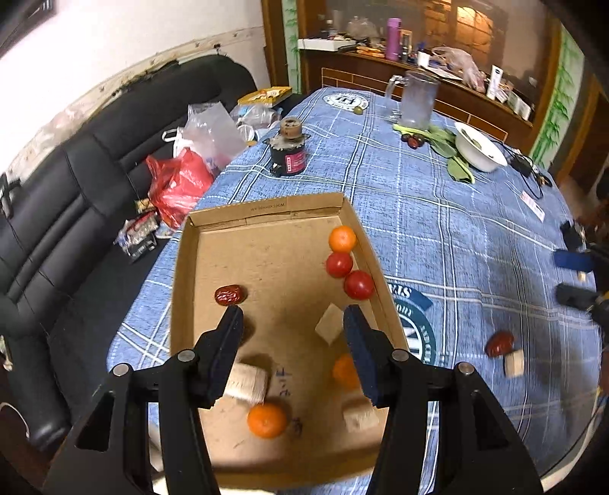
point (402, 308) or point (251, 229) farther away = Point (251, 229)
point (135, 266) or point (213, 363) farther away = Point (135, 266)
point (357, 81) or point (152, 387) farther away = Point (357, 81)
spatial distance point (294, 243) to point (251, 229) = 5.9 cm
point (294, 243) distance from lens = 28.5 cm
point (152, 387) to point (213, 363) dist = 2.6 cm
